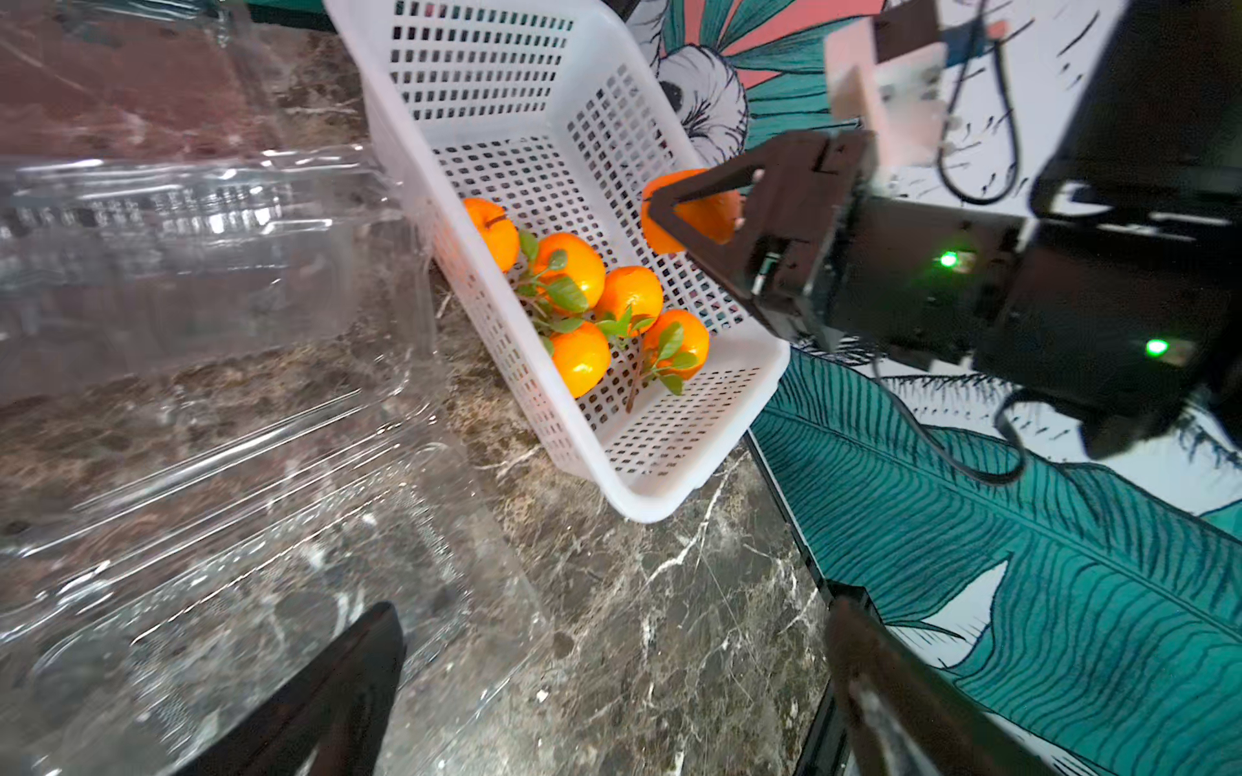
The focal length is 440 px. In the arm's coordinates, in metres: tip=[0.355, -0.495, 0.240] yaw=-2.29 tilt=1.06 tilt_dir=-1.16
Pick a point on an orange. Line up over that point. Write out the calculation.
Orange: at (579, 348)
Where the gripper would land: (385, 607)
Offset right in the picture ≈ 0.084 m
Offset up in the picture ≈ 0.157 m
Picture right, in the arm's axes = (cos(yaw), sin(yaw)) = (cos(-2.29), sin(-2.29)) = (-0.659, -0.752)
Picture up, in the arm's axes = (-sin(yaw), cos(yaw)) = (0.752, -0.659)
Move = offset right * picture right + offset up * picture up = 0.084 * (-0.659, -0.752) + 0.157 * (0.752, -0.659) = (0.063, -0.167) m
Goal = tip + move = (0.355, -0.495) + (0.063, -0.167) = (0.418, -0.662) m
Distance to move = sqrt(0.063^2 + (-0.167)^2) = 0.178 m
Lined up to begin with (within 0.02 m)? 0.178 >= 0.02, so no
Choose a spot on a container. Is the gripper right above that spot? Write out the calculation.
Container: at (519, 111)
Where the gripper would land: (385, 607)
Offset right in the picture ≈ 0.029 m
Offset up in the picture ≈ 0.387 m
Picture right, in the arm's axes = (cos(yaw), sin(yaw)) = (cos(-2.29), sin(-2.29)) = (-0.659, -0.752)
Picture up, in the arm's axes = (-sin(yaw), cos(yaw)) = (0.752, -0.659)
Move = offset right * picture right + offset up * picture up = 0.029 * (-0.659, -0.752) + 0.387 * (0.752, -0.659) = (0.272, -0.277) m
Goal = tip + move = (0.355, -0.495) + (0.272, -0.277) = (0.627, -0.772) m
Distance to move = sqrt(0.272^2 + (-0.277)^2) = 0.388 m
Lined up (within 0.02 m)? 0.388 >= 0.02, so no
